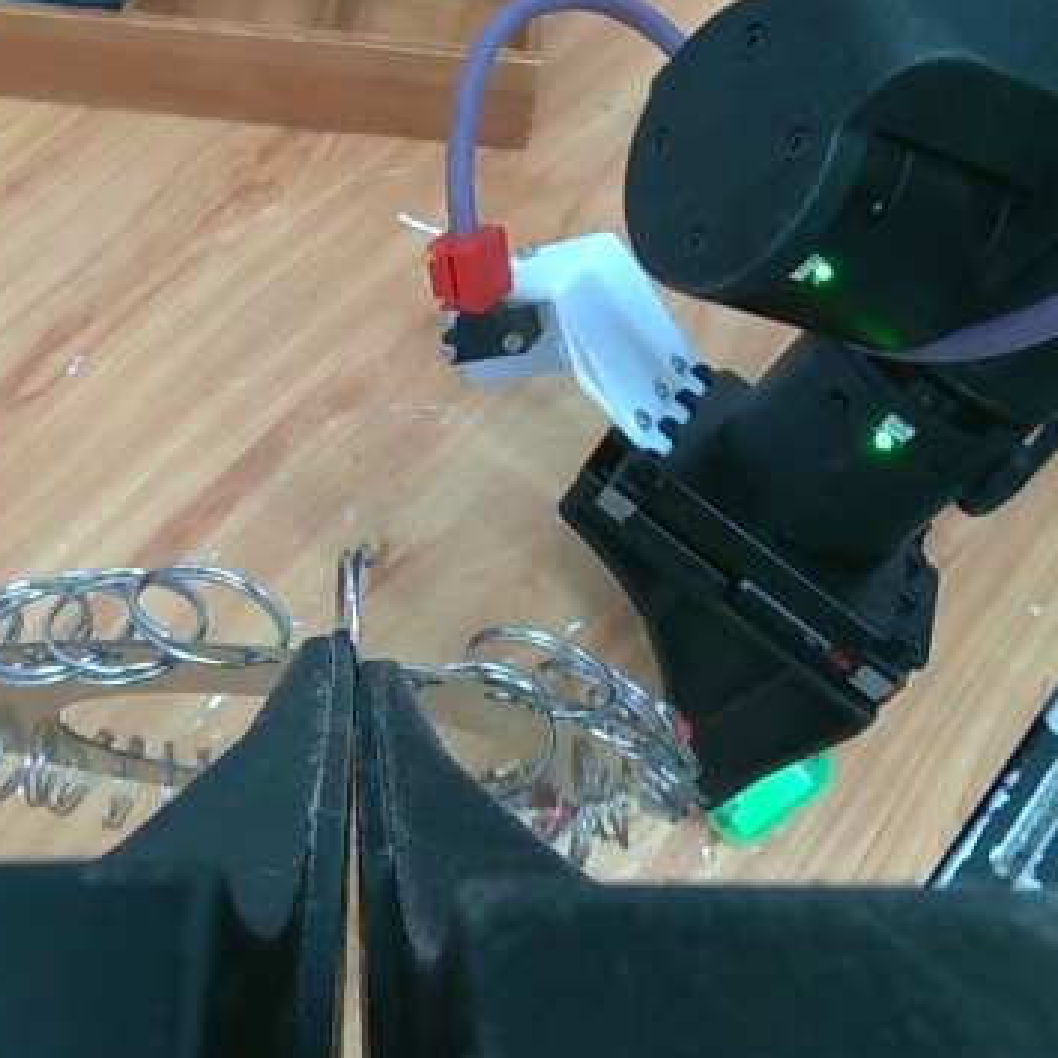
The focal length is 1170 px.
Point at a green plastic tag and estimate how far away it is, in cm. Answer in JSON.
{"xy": [763, 811], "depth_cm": 36.9}
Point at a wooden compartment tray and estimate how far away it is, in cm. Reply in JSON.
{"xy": [297, 4], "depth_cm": 54.4}
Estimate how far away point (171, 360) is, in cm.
46.1
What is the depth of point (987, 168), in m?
0.20
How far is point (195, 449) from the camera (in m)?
0.44
